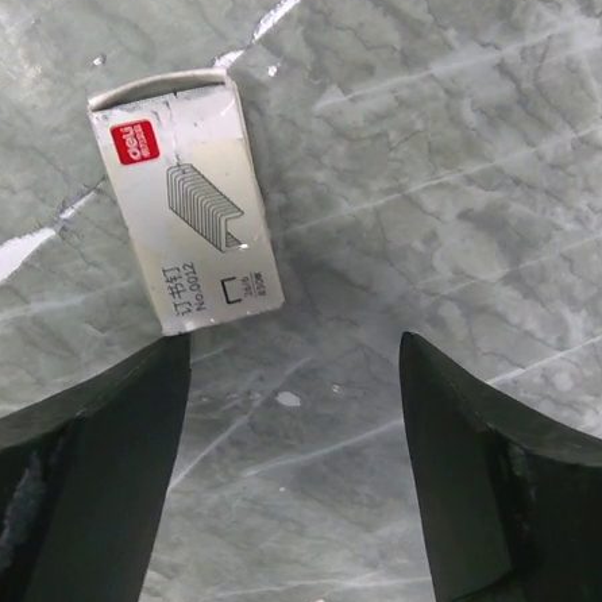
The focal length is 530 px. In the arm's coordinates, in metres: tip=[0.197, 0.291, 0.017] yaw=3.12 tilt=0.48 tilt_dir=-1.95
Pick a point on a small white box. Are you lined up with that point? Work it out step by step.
Small white box: pixel (184, 201)
Going straight down, the gripper lands at: (287, 330)
Gap right in the image ≈ -0.025 m
Gap up in the image ≈ 0.044 m
Image right, in the arm's axes = (cos(yaw), sin(yaw)) = (cos(3.12), sin(3.12)) = (-1.000, 0.022)
Image up, in the arm's axes = (-sin(yaw), cos(yaw)) = (-0.022, -1.000)
Move = gap right · image right + gap up · image up = -0.025 · (-1.000, 0.022) + 0.044 · (-0.022, -1.000) = (0.024, -0.045) m
New position = tip + move = (0.197, 0.291) + (0.024, -0.045) = (0.221, 0.246) m
Length of the move = √(0.024² + (-0.045)²) = 0.051 m
Lined up (within 0.02 m)? 0.051 ≥ 0.02, so no
